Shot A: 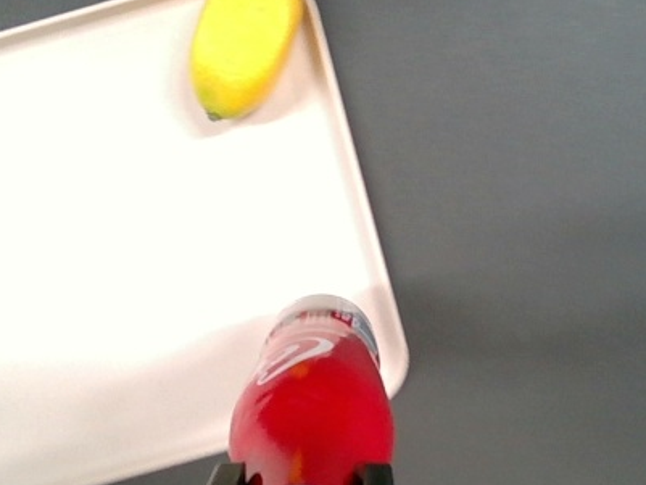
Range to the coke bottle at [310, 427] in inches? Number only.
6.0
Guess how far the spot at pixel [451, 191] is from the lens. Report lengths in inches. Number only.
15.0
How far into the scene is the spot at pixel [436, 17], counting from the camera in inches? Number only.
14.5
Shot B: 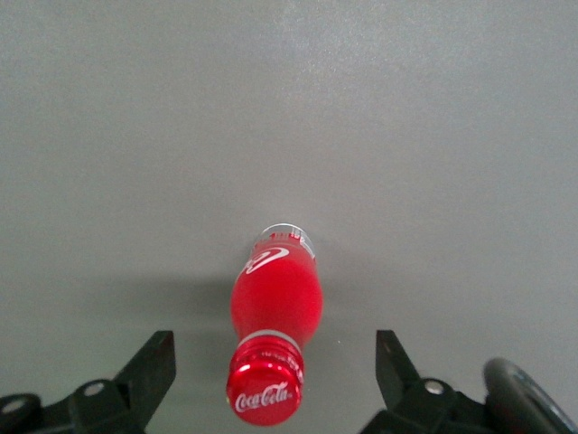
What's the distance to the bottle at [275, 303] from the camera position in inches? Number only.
5.9
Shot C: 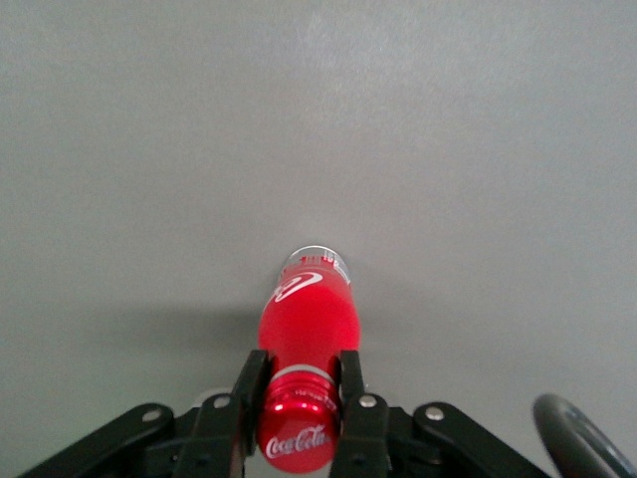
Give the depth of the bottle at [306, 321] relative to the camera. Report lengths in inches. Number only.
6.2
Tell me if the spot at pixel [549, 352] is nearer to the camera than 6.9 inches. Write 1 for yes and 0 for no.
0
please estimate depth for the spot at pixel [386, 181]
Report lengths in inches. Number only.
11.3
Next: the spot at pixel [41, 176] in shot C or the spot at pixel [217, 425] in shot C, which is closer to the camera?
spot at pixel [217, 425] in shot C
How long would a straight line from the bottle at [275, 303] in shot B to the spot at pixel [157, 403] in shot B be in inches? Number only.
2.3
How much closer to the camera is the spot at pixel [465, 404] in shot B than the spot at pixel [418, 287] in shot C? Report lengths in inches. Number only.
8.2
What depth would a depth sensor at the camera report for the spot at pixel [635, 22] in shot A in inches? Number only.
14.7
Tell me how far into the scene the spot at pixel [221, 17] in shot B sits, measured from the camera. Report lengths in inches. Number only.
10.5
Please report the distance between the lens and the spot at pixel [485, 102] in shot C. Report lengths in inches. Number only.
10.8
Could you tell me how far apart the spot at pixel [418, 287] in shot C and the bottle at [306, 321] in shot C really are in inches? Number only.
6.5
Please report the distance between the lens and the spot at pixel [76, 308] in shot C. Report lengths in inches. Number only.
11.8
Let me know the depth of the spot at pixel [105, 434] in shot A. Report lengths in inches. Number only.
15.2
